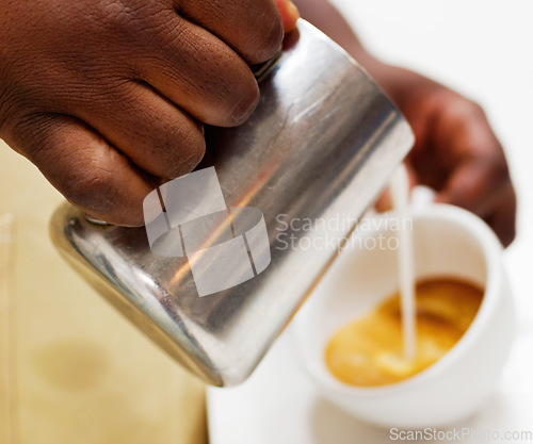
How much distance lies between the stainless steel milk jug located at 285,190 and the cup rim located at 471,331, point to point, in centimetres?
8.8 centimetres.
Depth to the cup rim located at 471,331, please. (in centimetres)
31.5 centimetres.
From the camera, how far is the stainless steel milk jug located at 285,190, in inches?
10.8 inches.
